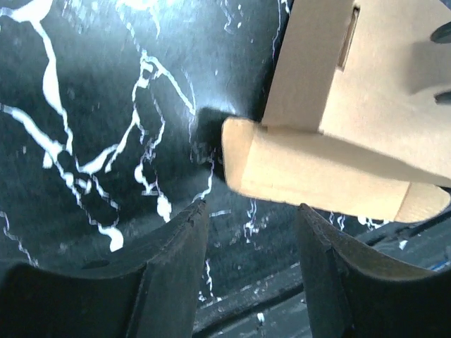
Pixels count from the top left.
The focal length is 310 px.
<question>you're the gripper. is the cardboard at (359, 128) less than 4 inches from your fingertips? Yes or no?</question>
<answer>yes</answer>
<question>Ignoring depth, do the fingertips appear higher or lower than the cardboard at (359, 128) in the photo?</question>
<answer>lower</answer>
